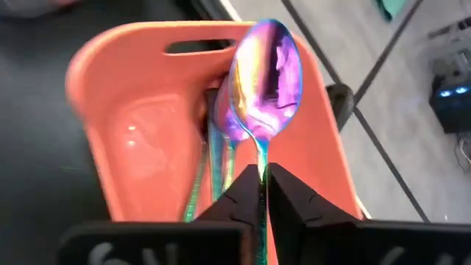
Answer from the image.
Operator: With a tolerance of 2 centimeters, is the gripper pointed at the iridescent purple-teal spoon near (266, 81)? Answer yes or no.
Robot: no
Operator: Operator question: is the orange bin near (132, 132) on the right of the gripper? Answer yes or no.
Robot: no
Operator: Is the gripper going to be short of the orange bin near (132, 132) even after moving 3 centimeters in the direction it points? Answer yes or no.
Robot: yes
